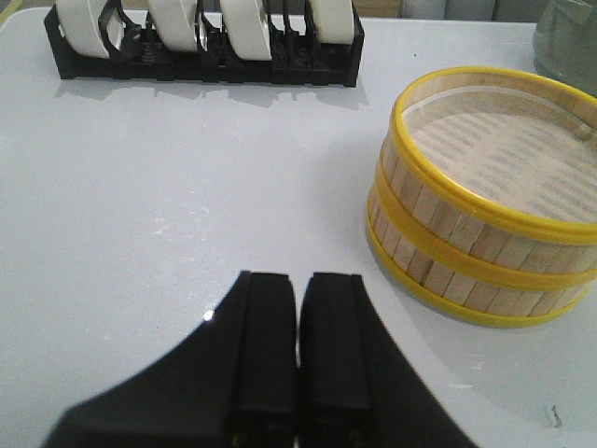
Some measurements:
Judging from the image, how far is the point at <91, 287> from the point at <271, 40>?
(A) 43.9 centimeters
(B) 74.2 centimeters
A
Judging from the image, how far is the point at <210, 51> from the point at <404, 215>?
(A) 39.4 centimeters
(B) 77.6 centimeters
A
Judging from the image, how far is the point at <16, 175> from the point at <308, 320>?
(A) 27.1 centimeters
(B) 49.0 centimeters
B
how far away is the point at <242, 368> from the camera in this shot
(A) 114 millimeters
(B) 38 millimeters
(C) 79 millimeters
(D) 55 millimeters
C
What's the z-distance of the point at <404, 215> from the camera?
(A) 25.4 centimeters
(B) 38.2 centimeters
B
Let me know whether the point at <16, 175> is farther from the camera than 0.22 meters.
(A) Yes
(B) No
A
